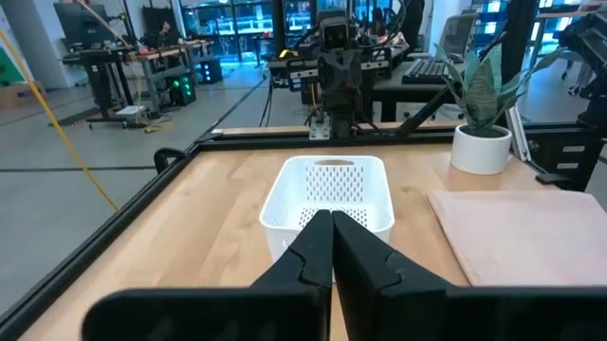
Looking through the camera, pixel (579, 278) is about 34 cm away.
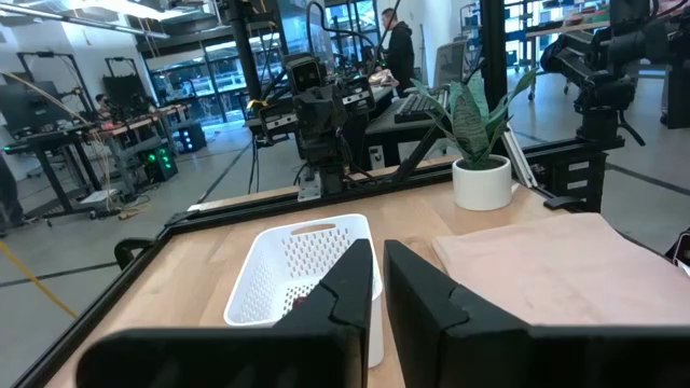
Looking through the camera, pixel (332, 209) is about 73 cm away.
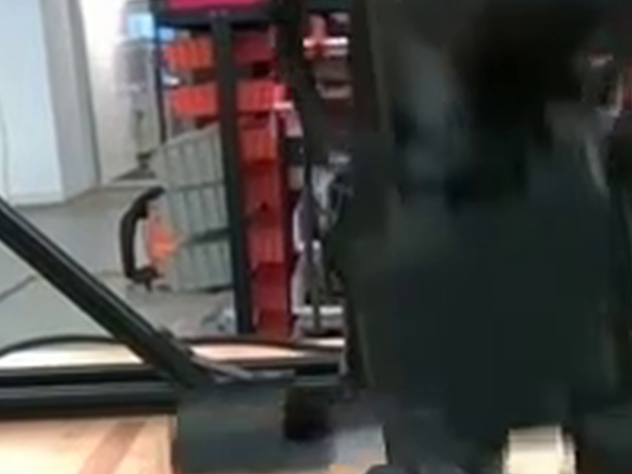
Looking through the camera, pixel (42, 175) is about 505 cm away.
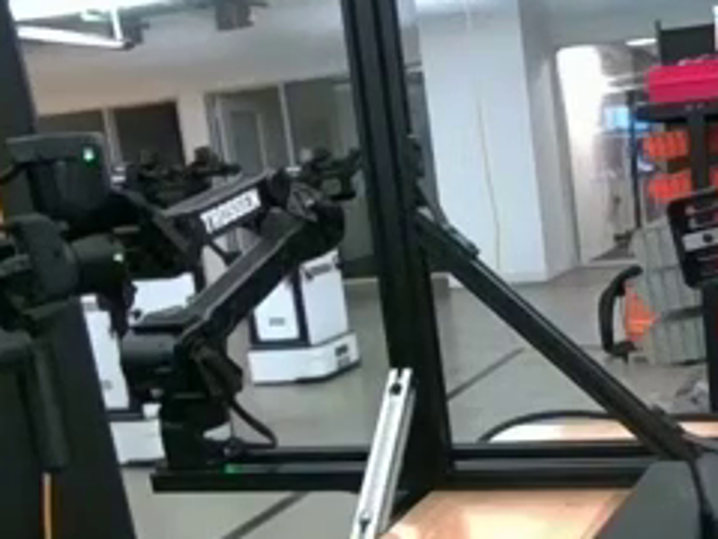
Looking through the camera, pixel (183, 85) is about 559 cm away.
